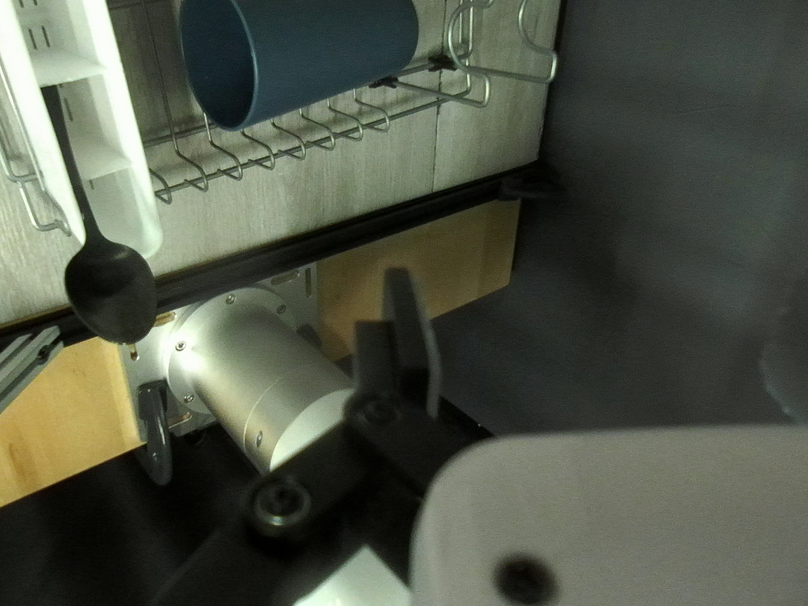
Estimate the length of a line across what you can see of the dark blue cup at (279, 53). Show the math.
True size ≈ 15.7 cm
Opposite edges: (182, 53), (413, 53)
Size in the image = 413 - 182 = 231 px
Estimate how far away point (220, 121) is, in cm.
41.1
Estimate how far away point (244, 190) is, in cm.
50.5
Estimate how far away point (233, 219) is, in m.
0.511
